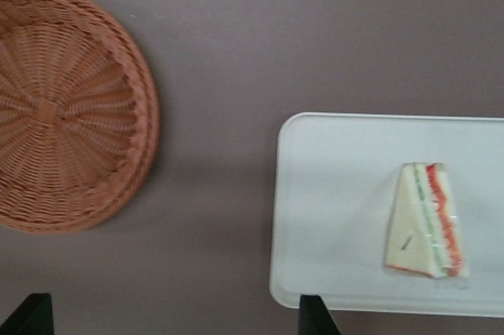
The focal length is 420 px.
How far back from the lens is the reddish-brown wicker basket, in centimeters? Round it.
The depth is 53 cm.

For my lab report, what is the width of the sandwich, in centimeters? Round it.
About 8 cm, judging by the image.

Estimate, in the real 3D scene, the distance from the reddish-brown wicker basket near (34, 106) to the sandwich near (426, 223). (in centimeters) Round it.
50 cm

